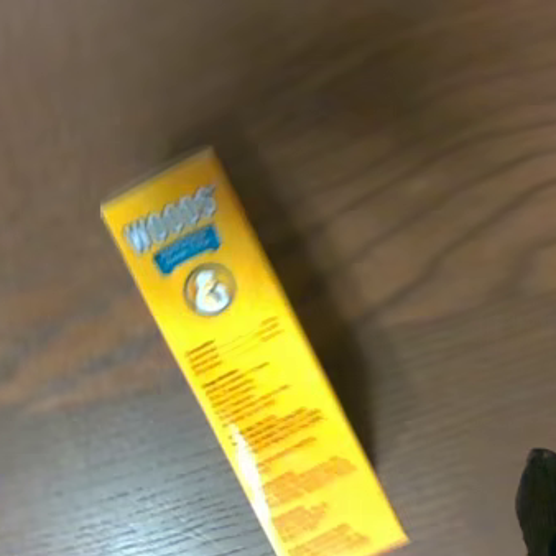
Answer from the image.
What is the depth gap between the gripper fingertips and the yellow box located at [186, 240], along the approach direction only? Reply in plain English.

The gripper's remaining advance to be level with the yellow box located at [186, 240] is 8.9 cm.

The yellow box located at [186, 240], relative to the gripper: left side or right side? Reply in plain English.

For alignment with the yellow box located at [186, 240], the direction of travel is left.

